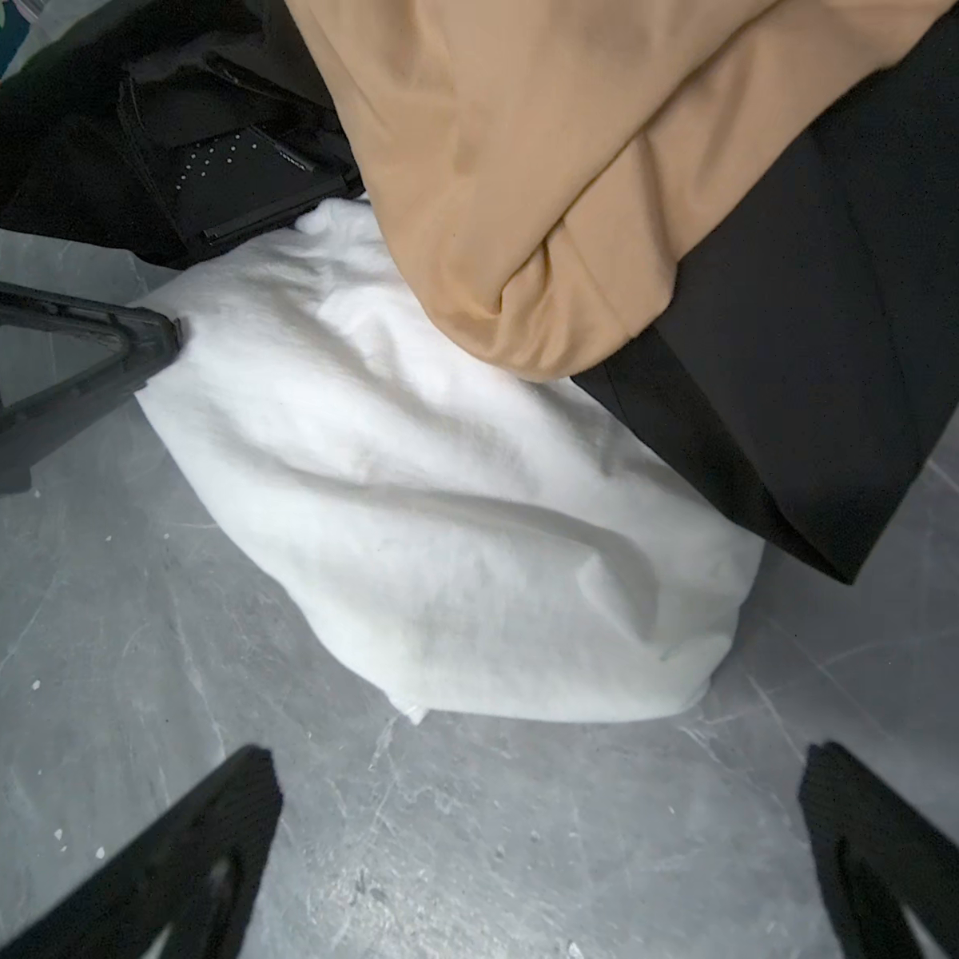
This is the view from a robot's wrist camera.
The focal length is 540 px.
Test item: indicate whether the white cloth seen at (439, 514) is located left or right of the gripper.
Left
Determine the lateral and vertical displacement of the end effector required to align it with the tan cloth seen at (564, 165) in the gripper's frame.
Right by 1.0 centimetres / up by 8.9 centimetres
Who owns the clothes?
Can't tell from the photo.
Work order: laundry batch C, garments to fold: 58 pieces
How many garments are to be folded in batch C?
Batch C has 58 pieces to fold.
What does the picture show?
White, tan and black fabric items lie piled on a scuffed grey surface, with dark gripper parts at the edges.
